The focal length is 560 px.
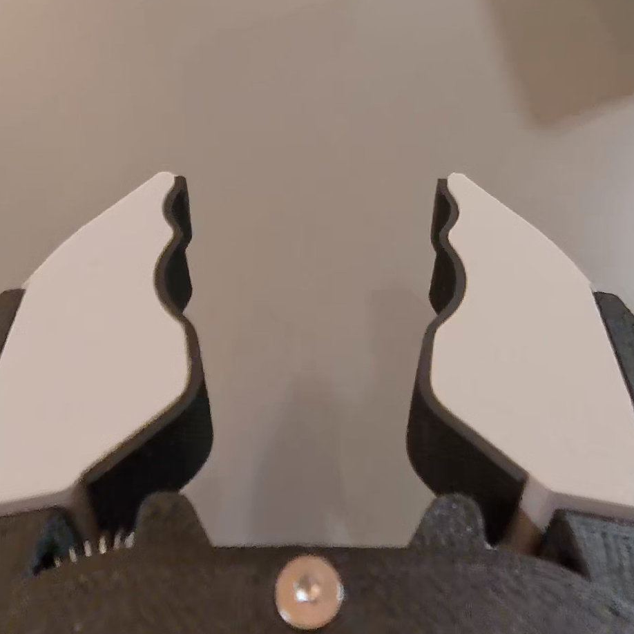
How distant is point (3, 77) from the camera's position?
0.889 ft

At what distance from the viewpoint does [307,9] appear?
0.283m

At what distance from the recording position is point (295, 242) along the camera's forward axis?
216 mm

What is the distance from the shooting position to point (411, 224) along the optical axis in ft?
0.711

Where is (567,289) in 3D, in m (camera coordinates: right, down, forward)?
(0.041, -0.006, 0.091)

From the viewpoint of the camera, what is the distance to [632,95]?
239mm

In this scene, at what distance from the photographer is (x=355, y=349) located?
0.196 metres

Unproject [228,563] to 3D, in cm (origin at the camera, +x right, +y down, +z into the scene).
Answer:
(-0.8, 2.2, 5.8)

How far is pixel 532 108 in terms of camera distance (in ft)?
0.788

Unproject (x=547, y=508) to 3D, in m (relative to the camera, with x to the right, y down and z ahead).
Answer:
(0.026, 0.020, 0.067)

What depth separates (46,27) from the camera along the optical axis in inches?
11.35

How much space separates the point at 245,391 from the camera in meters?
0.192
